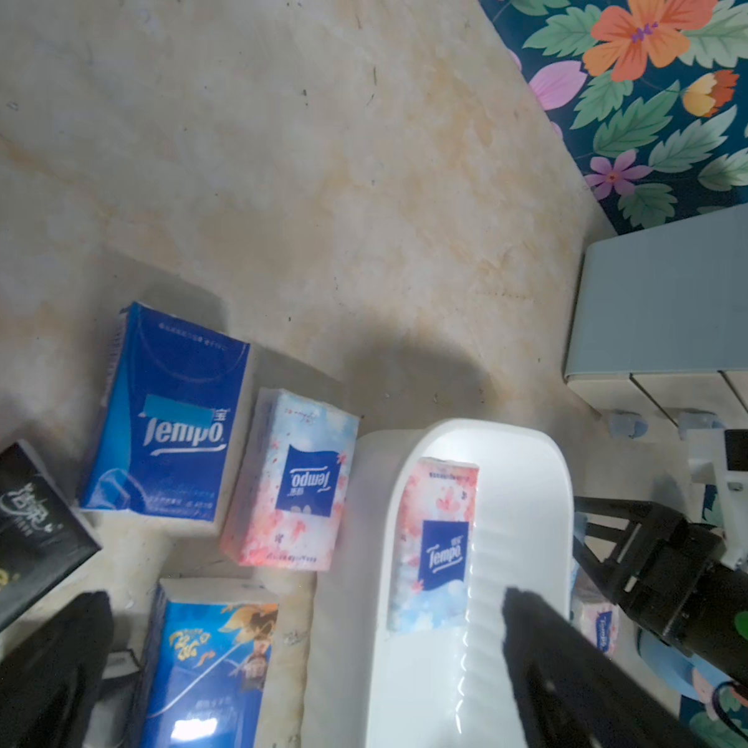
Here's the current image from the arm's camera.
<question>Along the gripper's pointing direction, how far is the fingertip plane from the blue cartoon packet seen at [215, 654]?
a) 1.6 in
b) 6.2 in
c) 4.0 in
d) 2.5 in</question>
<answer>a</answer>
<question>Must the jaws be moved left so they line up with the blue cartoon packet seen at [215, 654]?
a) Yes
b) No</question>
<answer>a</answer>
